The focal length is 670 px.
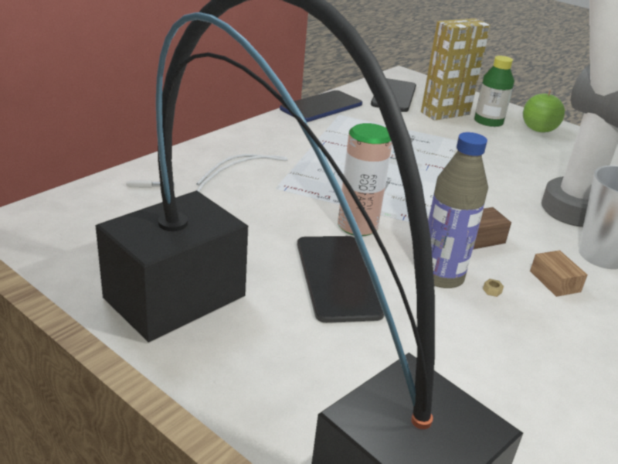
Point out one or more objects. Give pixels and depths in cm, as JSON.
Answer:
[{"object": "phone", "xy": [338, 280], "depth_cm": 75.2}, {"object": "block", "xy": [558, 273], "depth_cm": 76.9}, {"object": "nut", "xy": [493, 288], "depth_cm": 76.1}, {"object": "bottle", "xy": [457, 210], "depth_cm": 71.5}]

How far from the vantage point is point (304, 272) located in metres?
0.764

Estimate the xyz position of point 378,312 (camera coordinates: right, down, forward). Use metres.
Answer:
(0.073, 0.084, 0.710)

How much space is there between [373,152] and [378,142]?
0.53 inches

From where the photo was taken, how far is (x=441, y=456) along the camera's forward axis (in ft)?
1.512

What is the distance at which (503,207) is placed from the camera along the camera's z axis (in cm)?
94.2

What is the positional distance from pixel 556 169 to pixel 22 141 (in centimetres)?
86.9

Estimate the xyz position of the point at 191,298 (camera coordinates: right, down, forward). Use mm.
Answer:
(-116, 66, 667)

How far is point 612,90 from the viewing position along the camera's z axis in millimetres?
820

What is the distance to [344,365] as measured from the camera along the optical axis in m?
0.650

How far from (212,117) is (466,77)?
1.818 feet

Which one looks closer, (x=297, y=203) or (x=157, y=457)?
(x=157, y=457)

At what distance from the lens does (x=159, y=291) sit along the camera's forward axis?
2.068 ft

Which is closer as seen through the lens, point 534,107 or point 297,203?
point 297,203

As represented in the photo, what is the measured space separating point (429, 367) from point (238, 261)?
278mm

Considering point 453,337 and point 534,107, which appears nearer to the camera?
point 453,337

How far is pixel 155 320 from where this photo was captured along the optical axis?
64.4 centimetres

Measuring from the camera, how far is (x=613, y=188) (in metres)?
0.845
